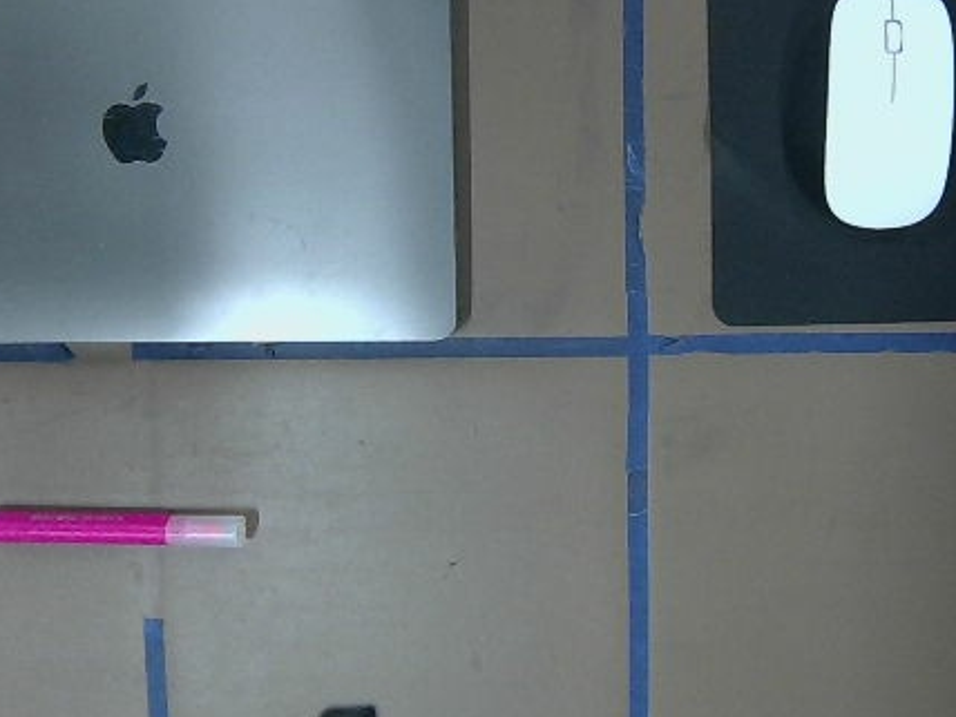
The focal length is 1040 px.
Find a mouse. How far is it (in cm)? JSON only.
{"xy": [892, 36], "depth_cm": 47.7}
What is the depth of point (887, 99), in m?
0.478
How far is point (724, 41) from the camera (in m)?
0.498
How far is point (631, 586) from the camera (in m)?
0.525
